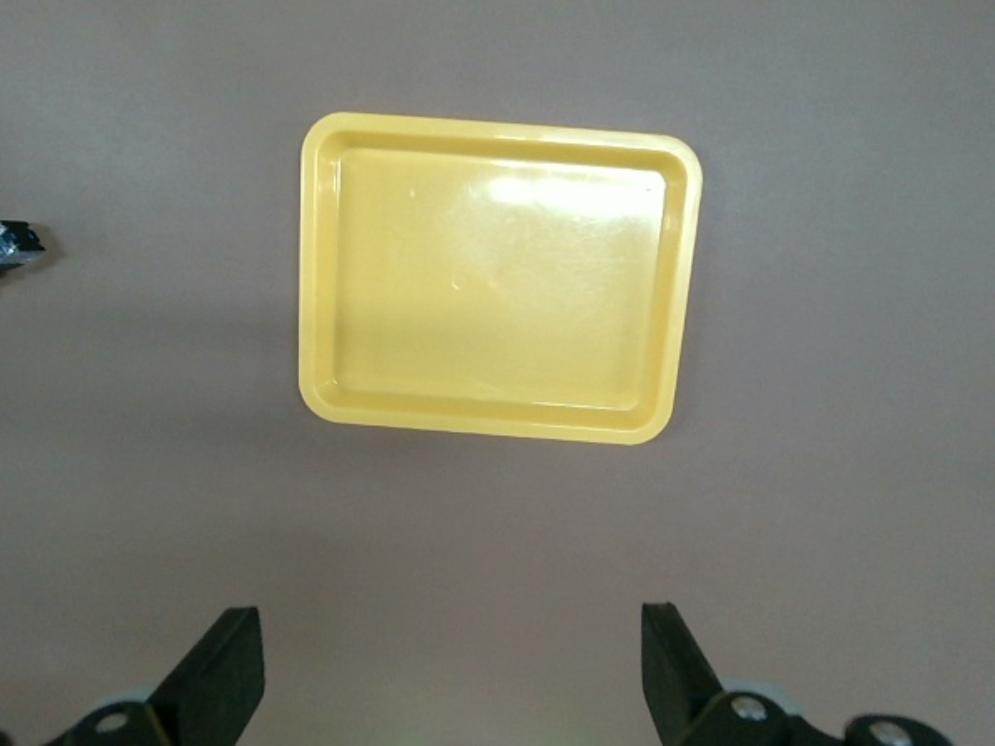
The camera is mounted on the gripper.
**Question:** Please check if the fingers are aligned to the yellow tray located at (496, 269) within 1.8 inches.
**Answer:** No.

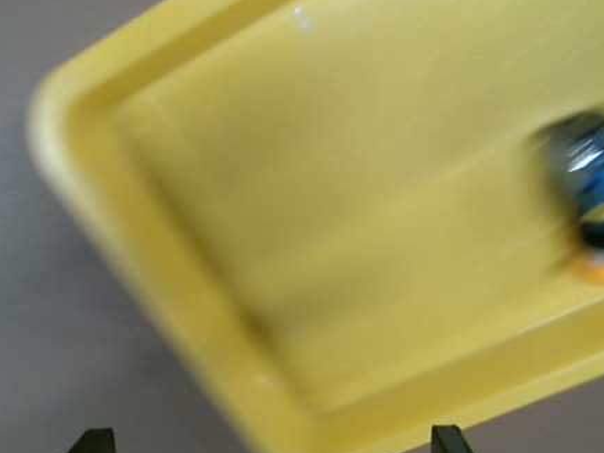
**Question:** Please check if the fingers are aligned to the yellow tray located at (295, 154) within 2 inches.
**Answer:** No.

